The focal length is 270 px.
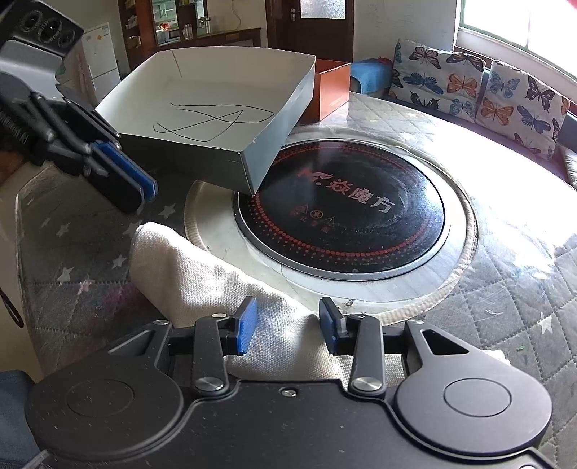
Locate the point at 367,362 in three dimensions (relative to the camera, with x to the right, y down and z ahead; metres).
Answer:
(0.020, 0.031, 0.062)

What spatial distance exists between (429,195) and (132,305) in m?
0.30

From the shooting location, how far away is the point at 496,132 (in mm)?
1191

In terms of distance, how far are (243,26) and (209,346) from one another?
2.75 m

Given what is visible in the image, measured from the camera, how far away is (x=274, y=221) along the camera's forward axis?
23.8cm

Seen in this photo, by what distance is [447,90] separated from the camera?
1.26 metres

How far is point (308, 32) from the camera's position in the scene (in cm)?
182.2

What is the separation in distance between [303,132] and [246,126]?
91mm

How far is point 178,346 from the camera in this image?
7.9cm

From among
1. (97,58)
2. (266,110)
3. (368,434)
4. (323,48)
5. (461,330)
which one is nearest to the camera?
(368,434)

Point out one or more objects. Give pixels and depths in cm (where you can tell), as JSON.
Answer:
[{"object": "grey box", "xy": [202, 119], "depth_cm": 31.8}, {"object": "shopping bag", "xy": [216, 274]}, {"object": "round cooktop", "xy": [343, 213], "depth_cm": 24.3}]

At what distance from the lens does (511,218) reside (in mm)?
228

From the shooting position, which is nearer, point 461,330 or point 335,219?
point 461,330

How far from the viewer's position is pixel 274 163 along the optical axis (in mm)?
307

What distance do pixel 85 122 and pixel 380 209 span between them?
25.2cm

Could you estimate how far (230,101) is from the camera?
1.080 feet

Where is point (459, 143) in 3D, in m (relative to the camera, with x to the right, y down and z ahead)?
(0.270, -0.153, 0.348)

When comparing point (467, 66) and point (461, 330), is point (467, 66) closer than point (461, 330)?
No
